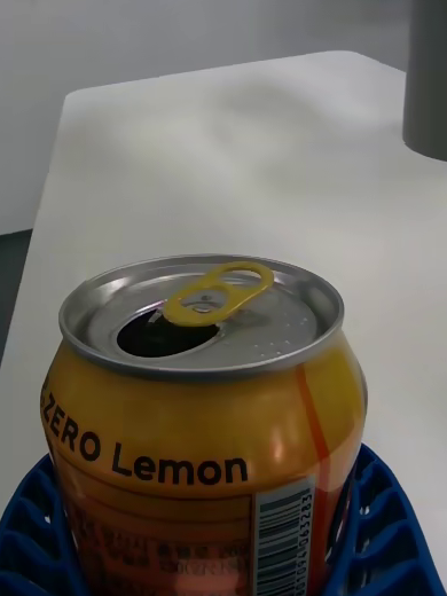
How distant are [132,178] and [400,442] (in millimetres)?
439

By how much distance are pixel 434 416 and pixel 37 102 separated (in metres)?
1.865

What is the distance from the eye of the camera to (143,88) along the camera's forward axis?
0.891 m

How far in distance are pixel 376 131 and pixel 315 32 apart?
1396mm

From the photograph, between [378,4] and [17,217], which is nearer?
[378,4]

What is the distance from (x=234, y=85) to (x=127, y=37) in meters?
1.051

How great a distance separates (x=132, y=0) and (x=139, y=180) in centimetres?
141.3

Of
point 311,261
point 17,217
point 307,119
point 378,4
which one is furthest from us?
point 17,217

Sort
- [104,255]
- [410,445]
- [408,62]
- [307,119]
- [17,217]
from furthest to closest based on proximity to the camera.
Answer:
[17,217]
[307,119]
[408,62]
[104,255]
[410,445]

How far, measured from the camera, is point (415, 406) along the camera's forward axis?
261 mm

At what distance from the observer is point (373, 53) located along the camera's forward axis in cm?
181.8

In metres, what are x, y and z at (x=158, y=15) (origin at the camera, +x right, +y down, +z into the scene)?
(-0.239, -1.044, 1.629)

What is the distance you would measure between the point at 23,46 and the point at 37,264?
1561 millimetres

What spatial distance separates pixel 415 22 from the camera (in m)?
0.476

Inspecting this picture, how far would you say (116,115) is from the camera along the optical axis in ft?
2.538

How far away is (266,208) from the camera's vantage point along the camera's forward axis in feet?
1.514

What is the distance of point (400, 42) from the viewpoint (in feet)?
5.934

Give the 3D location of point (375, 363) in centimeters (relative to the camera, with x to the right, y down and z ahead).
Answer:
(9.6, 4.2, 28.8)

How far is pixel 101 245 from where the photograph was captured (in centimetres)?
43.5

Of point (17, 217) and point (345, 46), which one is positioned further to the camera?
point (17, 217)

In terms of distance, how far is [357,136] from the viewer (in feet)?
1.960

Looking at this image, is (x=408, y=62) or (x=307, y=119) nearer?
(x=408, y=62)

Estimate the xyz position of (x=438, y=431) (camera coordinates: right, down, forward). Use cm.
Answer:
(11.6, 7.2, 24.7)
